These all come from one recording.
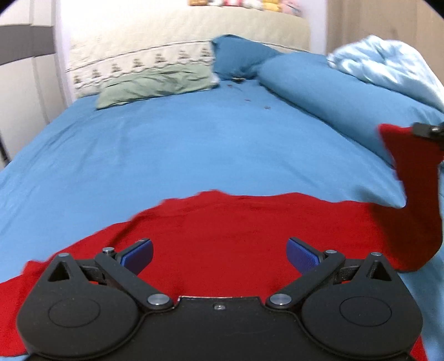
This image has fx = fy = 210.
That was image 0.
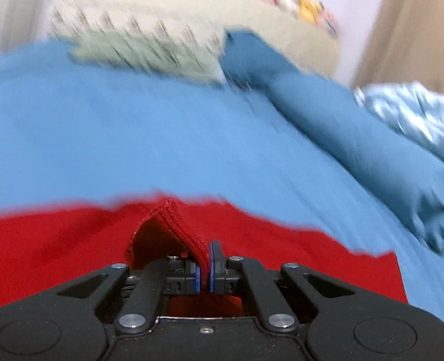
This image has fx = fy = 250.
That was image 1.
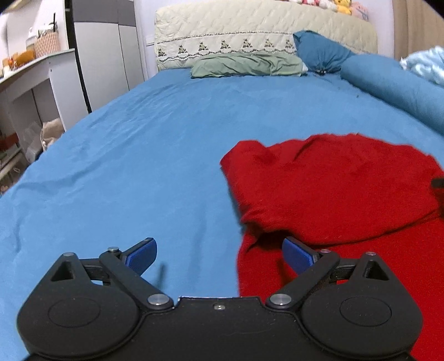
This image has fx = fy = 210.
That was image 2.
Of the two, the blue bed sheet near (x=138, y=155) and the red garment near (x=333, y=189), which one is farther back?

The blue bed sheet.

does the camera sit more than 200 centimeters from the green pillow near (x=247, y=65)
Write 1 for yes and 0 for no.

0

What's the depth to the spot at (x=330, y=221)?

18.1 centimeters.

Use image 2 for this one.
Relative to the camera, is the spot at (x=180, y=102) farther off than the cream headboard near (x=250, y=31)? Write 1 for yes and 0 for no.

0

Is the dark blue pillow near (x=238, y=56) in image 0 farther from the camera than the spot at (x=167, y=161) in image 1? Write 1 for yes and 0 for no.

1

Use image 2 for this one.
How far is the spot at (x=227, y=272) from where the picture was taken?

15.7 centimeters.

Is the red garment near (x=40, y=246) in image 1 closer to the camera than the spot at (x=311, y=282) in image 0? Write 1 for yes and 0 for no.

0

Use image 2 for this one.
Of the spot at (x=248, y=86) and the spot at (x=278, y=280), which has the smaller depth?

The spot at (x=278, y=280).

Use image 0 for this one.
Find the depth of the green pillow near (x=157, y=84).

82.5 centimeters.

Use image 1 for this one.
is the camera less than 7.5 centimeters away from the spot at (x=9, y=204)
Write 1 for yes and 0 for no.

0

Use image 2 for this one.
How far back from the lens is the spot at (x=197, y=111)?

47.0 centimeters.

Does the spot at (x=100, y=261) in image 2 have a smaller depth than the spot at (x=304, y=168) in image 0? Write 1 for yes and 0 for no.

1

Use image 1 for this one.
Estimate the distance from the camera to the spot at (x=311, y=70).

133.4 centimeters.

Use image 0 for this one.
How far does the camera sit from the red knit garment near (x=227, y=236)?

26.3 centimeters.

